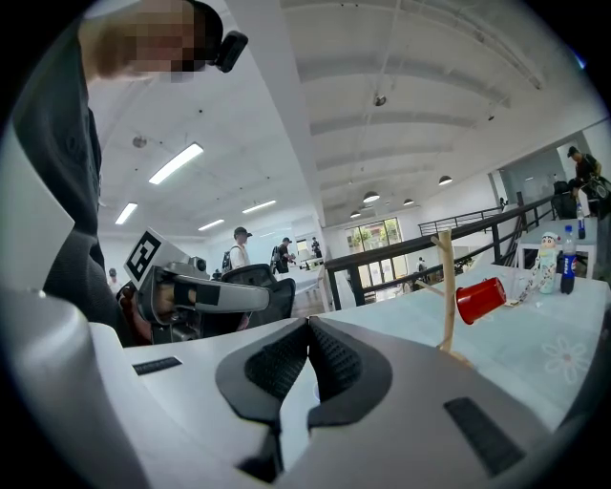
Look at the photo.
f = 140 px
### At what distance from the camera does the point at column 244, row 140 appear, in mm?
Maybe 2733 millimetres.

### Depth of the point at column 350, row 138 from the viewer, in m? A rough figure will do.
It's 3.32 metres away.

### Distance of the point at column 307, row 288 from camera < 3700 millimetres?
Yes.

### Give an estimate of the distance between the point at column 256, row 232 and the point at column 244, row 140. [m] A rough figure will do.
~3.71 metres

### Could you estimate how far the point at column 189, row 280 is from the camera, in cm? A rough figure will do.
Roughly 12 centimetres.

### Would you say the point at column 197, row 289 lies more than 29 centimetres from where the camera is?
No.

